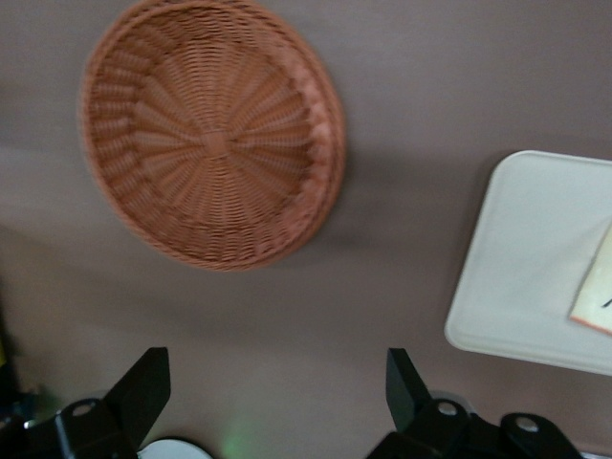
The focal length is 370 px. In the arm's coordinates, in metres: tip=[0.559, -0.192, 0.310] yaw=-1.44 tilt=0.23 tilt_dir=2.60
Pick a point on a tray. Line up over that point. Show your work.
Tray: pixel (535, 257)
Spot straight below the gripper: (328, 204)
Error right in the picture ≈ 0.246 m
Error up in the picture ≈ -0.074 m
Picture right, in the arm's axes = (cos(yaw), sin(yaw)) = (cos(-1.44), sin(-1.44)) = (0.130, -0.991)
Picture up, in the arm's axes = (-sin(yaw), cos(yaw)) = (0.991, 0.130)
Move = error right × picture right + error up × picture up = 0.246 × (0.130, -0.991) + (-0.074) × (0.991, 0.130) = (-0.041, -0.253) m
Goal = tip + move = (0.559, -0.192) + (-0.041, -0.253) = (0.518, -0.445) m
Distance to move = √((-0.041)² + (-0.253)²) = 0.256 m
Lined up before moving (within 0.02 m)? 0.256 ≥ 0.02, so no
